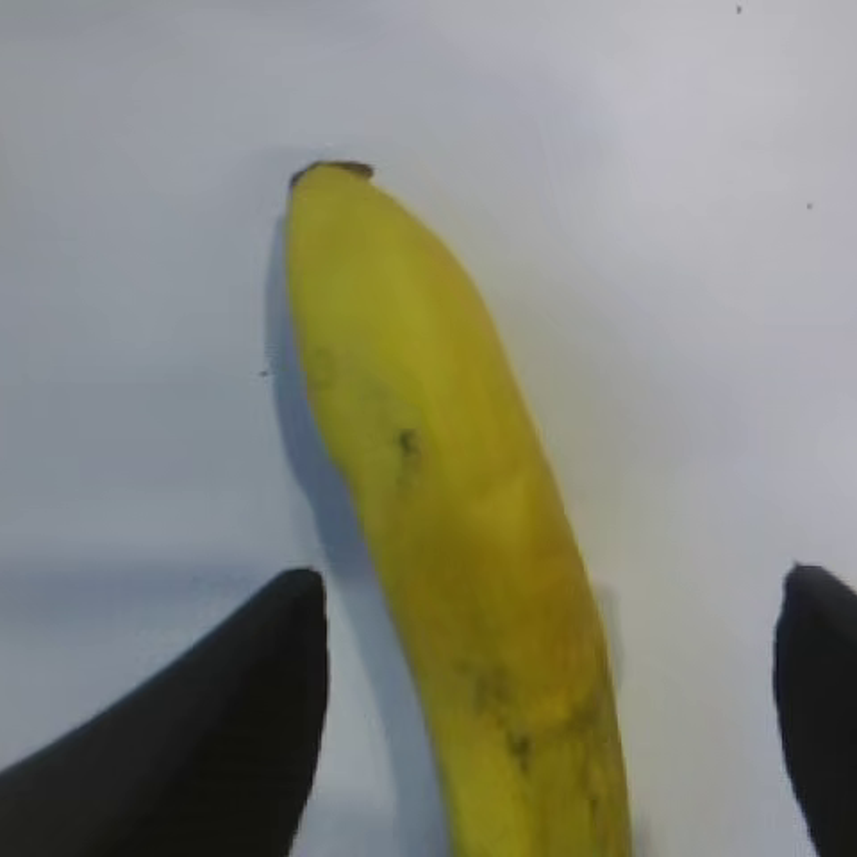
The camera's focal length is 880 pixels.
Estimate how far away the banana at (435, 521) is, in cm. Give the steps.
Physical span ≈ 3.2 cm
Edge pixels: (366, 544), (554, 483)
Apparent span = √((554 − 366)² + (544 − 483)²) = 198 px
Distance from the camera = focal length × physical span / apparent span = 880 × 3.2 / 198 = 14.2 cm
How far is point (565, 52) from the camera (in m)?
0.167
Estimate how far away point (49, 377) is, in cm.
15.9
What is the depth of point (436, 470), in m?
0.133
